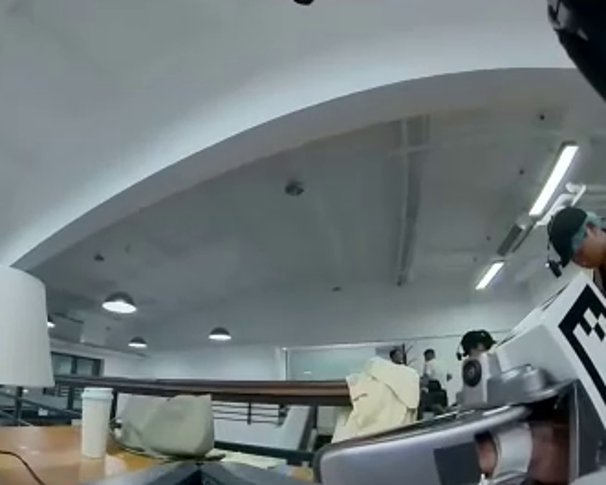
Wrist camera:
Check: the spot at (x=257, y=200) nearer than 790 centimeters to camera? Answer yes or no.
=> yes
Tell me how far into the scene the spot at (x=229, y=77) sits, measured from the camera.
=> 176 centimeters
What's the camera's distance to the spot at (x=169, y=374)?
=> 460 centimeters
